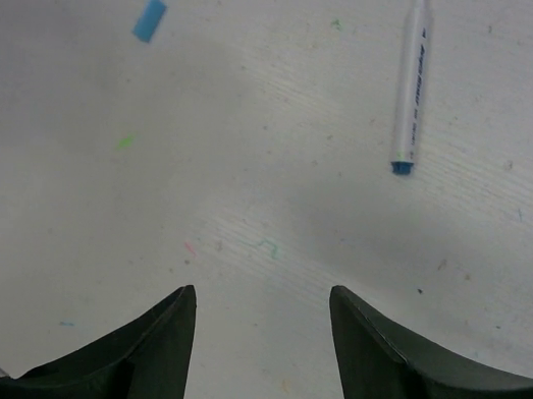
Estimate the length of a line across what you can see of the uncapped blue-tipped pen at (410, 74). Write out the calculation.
Actual size ≈ 1.5 cm
Endpoints: (400, 73), (426, 76)
Size in pixels = √((426 − 400)² + (76 − 73)²) = 26 px
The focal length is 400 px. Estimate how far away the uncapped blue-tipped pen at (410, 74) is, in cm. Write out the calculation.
Depth = focal length × actual size ÷ size in pixels = 400 × 1.5 ÷ 26 = 23.1 cm
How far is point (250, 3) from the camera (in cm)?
26.5
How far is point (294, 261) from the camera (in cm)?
26.3
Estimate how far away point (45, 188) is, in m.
0.336
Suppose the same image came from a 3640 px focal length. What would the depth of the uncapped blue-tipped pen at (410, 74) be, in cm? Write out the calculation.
Depth = focal length × actual size ÷ size in pixels = 3640 × 1.5 ÷ 26 = 210.0 cm
